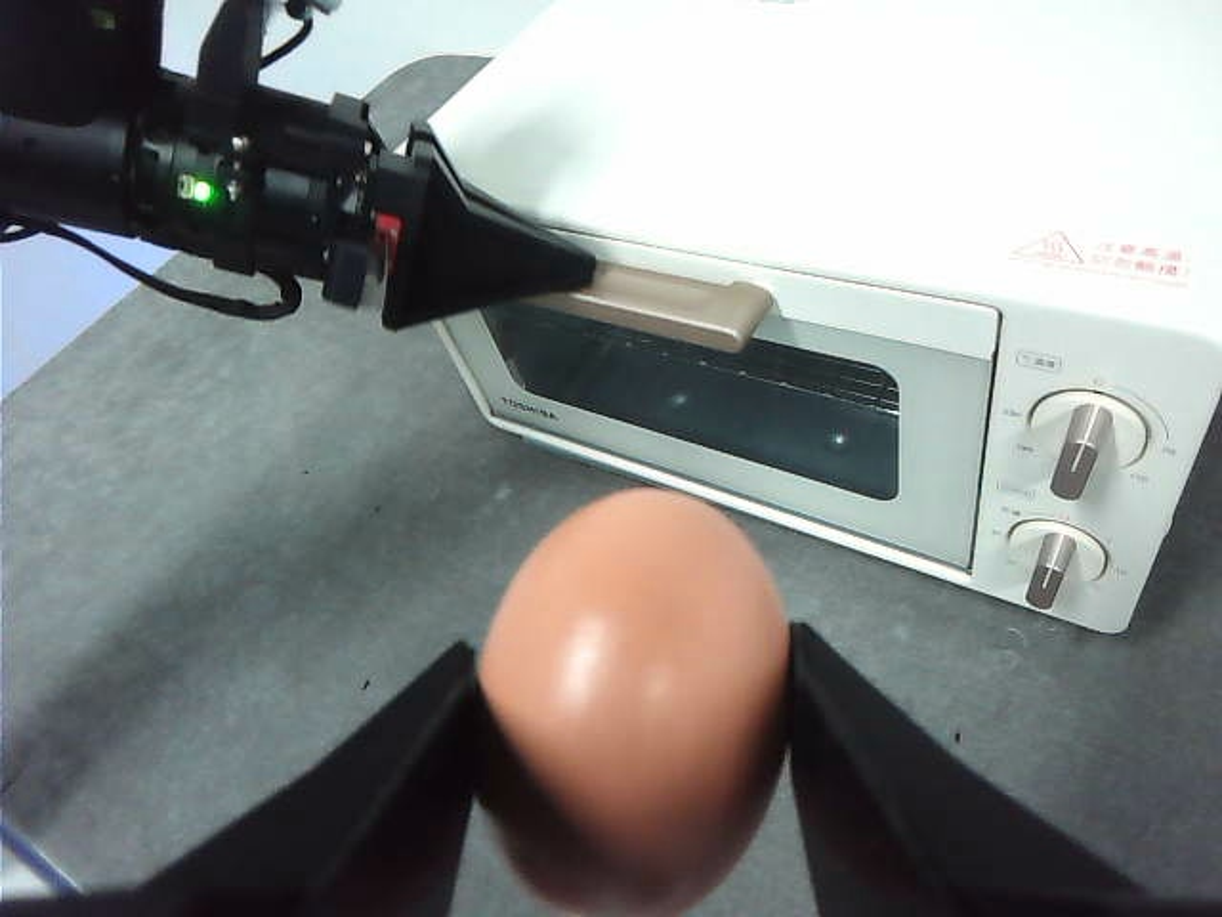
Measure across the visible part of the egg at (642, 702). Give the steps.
Actual span: about 3.7 cm
Endpoints: (487, 702), (783, 702)
Span in the image = 783 - 487 = 296 px
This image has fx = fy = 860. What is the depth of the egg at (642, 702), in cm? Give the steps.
Distance = focal length * actual span / span in the image = 860 * 3.7 / 296 = 10.8 cm
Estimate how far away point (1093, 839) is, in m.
0.35
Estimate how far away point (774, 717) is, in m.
0.11
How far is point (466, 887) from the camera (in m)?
0.39
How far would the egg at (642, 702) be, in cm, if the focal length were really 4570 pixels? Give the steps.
Distance = focal length * actual span / span in the image = 4570 * 3.7 / 296 = 57.1 cm
